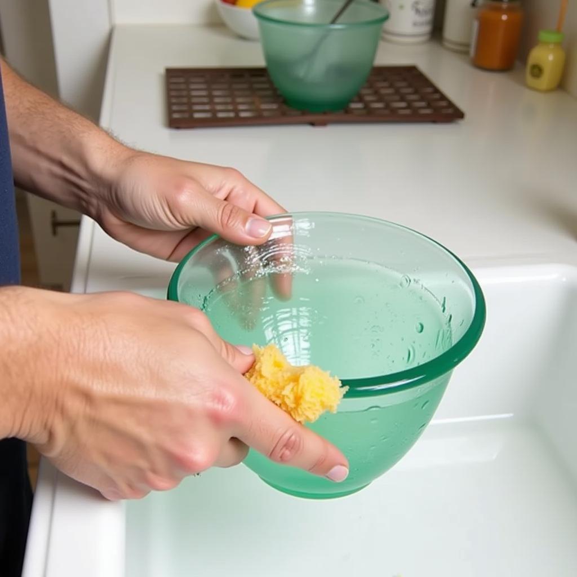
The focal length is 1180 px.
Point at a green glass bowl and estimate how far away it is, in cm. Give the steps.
Pixel: (344, 328)
Endpoints: (212, 238), (438, 402)
Size in pixels = sqrt((438 - 212)^2 + (402 - 238)^2) = 279 px
Actual size ≈ 22.2 cm
Depth = focal length * actual size / size in pixels = 1180 * 22.2 / 279 = 93.9 cm
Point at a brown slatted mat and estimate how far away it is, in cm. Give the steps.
Pixel: (269, 105)
Endpoints: (168, 96), (463, 115)
Size in pixels = sqrt((463 - 168)^2 + (115 - 96)^2) = 296 px
Actual size ≈ 34.7 cm
Depth = focal length * actual size / size in pixels = 1180 * 34.7 / 296 = 138.3 cm
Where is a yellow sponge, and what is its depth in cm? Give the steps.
Pixel: (294, 385)
Endpoints: (254, 364), (336, 407)
Size in pixels = sqrt((336 - 254)^2 + (407 - 364)^2) = 93 px
Actual size ≈ 6.0 cm
Depth = focal length * actual size / size in pixels = 1180 * 6.0 / 93 = 76.1 cm
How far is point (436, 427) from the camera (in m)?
1.054
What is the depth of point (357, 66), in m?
1.323
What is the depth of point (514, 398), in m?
1.068
